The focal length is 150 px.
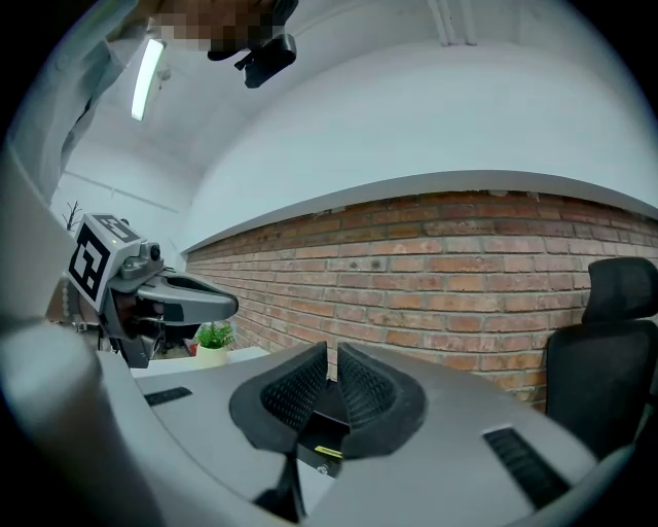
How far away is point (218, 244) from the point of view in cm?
141.3

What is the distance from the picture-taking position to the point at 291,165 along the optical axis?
0.69m

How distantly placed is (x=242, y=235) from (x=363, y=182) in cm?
104.7

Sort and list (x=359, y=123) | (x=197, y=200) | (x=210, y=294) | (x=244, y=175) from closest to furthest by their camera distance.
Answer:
(x=210, y=294) → (x=359, y=123) → (x=244, y=175) → (x=197, y=200)

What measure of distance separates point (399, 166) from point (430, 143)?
0.435 ft

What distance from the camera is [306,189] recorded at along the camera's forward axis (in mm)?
592

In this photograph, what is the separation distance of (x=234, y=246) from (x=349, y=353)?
4.472ft

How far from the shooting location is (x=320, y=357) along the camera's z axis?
9.6 centimetres

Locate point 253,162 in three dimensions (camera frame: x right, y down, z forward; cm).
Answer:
(-55.8, -75.9, 96.5)

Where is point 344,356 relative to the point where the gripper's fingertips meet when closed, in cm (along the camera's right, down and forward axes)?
(1.8, 0.7, -1.4)

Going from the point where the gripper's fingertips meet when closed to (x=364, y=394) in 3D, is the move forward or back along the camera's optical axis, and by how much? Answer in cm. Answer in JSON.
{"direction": "back", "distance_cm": 3.5}

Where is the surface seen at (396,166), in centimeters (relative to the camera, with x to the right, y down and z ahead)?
(21.0, -30.4, 41.2)

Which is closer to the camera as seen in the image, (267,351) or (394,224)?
(394,224)

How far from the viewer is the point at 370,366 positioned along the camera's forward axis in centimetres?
7.0

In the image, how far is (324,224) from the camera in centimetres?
70.8

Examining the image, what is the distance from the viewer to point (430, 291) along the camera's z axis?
434mm

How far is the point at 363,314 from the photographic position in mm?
531

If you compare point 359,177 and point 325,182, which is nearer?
point 359,177

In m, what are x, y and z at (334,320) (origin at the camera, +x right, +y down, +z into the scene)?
(0.024, 0.221, 0.586)

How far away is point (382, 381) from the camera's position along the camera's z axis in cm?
6.0

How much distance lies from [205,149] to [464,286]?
397.5 centimetres

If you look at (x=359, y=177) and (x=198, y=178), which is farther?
(x=198, y=178)

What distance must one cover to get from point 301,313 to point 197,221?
2020mm

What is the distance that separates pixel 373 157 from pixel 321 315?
62.3 centimetres

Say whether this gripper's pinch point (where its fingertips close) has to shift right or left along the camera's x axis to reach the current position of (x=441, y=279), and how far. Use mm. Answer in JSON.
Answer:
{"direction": "right", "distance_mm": 361}

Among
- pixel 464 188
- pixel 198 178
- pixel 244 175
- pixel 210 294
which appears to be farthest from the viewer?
pixel 198 178

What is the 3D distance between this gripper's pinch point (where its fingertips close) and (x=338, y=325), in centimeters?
50.2
